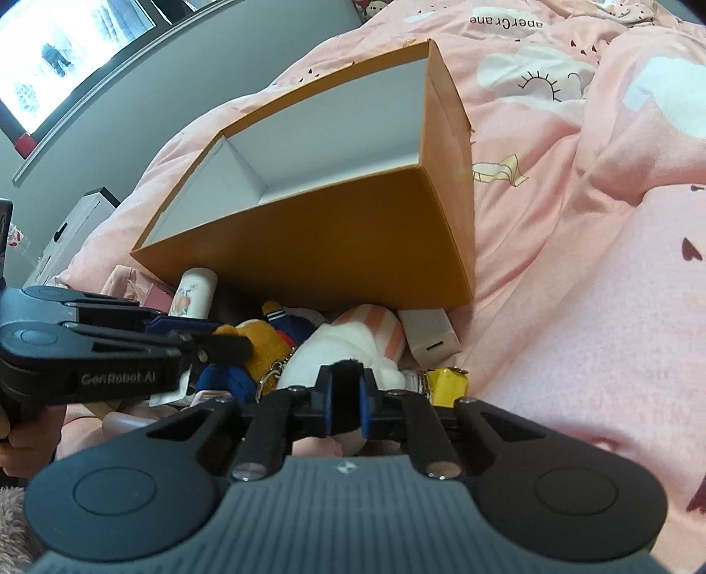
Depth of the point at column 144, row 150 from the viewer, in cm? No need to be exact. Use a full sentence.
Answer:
Measured from the camera, the point at column 144, row 150 is 115 cm away.
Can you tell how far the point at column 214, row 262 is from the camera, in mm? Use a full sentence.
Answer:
Relative to the camera, the point at column 214, row 262 sits at a depth of 251 mm.
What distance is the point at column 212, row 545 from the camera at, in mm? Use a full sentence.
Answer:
The camera sees the point at column 212, row 545 at a depth of 34 mm.
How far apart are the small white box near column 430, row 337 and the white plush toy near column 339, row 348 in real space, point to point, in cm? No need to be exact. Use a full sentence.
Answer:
distance from the small white box near column 430, row 337 to the white plush toy near column 339, row 348 is roughly 7 cm
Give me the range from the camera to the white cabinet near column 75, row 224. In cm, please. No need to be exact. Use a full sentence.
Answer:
From where the picture was taken, the white cabinet near column 75, row 224 is about 63 cm away.
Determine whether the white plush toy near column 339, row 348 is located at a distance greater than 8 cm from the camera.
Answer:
yes
